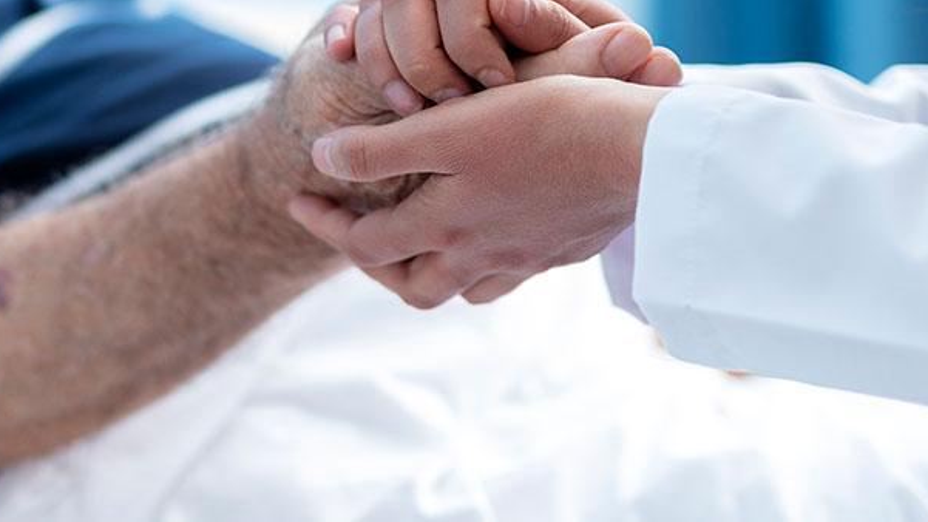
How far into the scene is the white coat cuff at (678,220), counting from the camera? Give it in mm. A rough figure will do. It's about 1053mm away.
